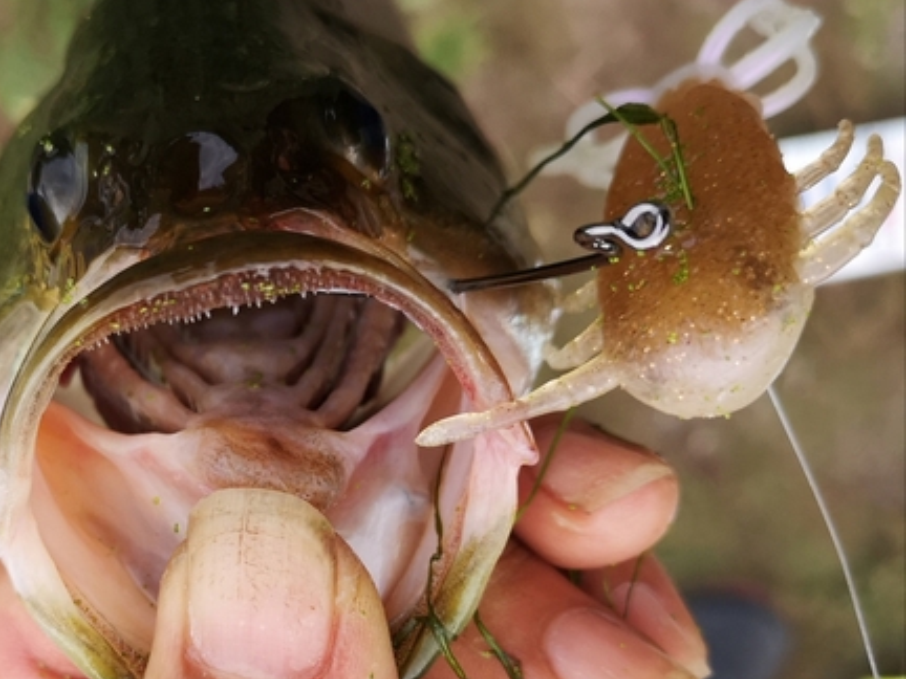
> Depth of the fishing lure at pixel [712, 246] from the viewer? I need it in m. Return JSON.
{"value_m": 0.128}
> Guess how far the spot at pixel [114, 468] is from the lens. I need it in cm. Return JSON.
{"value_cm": 15.5}
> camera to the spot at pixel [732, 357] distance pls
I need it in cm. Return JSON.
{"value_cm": 12.6}
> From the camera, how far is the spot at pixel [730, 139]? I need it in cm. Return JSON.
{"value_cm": 13.5}
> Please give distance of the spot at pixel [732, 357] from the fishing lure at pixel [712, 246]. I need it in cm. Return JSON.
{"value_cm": 1.0}
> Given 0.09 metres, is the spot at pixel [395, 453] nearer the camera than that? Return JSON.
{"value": false}
